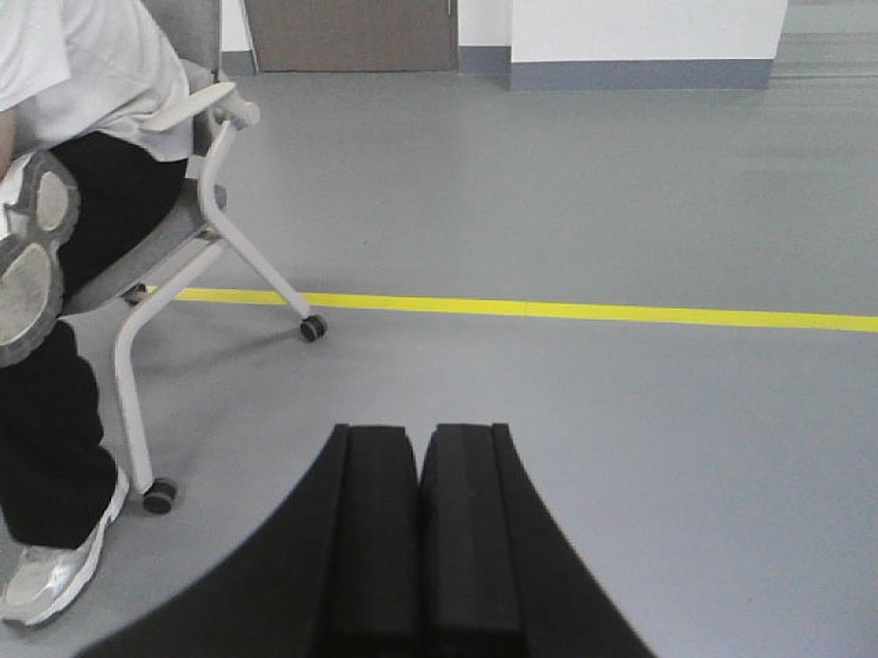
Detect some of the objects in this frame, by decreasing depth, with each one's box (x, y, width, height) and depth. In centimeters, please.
- gray office chair: [62, 0, 265, 513]; 116.5 cm
- white sneaker: [0, 469, 129, 156]; 103.0 cm
- white sneaker: [0, 151, 80, 216]; 84.0 cm

